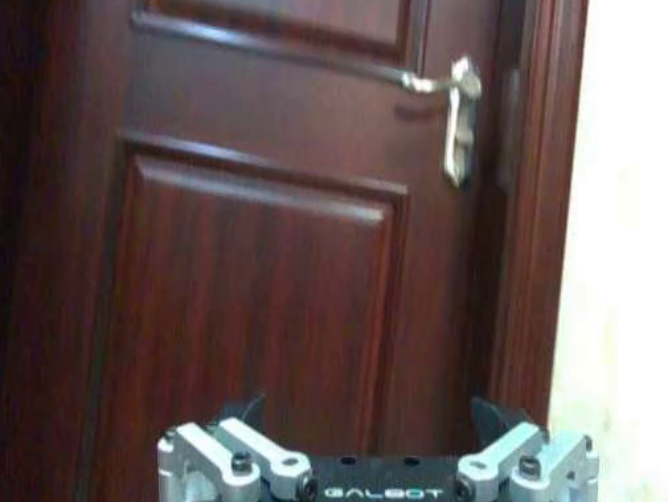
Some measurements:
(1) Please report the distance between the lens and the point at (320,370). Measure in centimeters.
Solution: 65.1
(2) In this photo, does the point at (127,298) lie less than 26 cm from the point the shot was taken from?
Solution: no
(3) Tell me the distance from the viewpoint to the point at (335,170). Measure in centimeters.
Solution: 65.8
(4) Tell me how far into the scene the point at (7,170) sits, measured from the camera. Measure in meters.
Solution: 0.602
